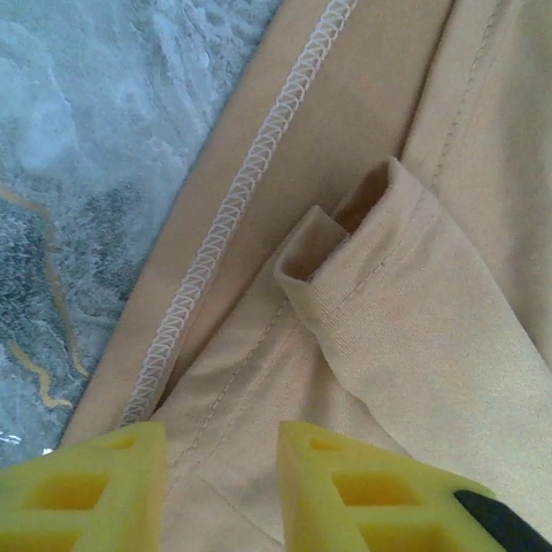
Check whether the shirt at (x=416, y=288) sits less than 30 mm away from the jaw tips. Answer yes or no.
No
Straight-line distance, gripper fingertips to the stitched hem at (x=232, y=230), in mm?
52
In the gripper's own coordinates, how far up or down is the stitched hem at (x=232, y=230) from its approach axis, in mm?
up 33
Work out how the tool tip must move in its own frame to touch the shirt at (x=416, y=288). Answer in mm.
right 48, up 22, forward 29
